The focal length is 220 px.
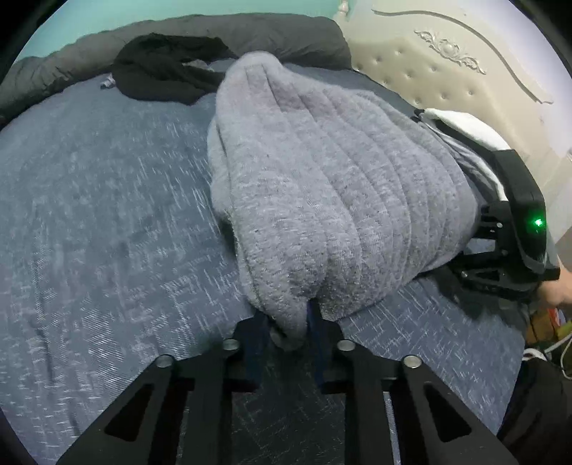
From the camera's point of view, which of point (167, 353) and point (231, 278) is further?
point (231, 278)

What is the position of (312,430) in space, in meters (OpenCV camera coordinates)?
(0.015, 0.111, 0.095)

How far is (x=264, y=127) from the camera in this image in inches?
5.18

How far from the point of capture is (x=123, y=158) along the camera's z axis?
0.573 feet

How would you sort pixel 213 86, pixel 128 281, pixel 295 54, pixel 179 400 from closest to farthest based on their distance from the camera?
pixel 179 400 < pixel 128 281 < pixel 213 86 < pixel 295 54

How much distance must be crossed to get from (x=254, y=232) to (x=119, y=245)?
11.5 centimetres

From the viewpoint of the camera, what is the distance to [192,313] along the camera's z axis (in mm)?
125

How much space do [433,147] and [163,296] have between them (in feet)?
0.80

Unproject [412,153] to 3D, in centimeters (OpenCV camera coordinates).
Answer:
(9.4, -6.7, 13.8)

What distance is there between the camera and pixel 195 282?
13.7 centimetres

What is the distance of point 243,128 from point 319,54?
0.96m

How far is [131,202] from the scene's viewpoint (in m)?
0.15

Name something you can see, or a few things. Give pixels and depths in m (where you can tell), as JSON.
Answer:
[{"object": "tufted headboard", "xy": [429, 72]}, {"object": "grey garment", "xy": [321, 179], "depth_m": 0.119}, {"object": "bed", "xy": [107, 215], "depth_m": 0.136}, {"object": "black garment", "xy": [161, 72]}]

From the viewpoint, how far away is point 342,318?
14.5 centimetres

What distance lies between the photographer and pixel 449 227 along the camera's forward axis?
145mm

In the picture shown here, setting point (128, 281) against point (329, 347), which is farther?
point (128, 281)

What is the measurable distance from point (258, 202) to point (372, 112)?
13.9 cm

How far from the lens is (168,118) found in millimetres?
241
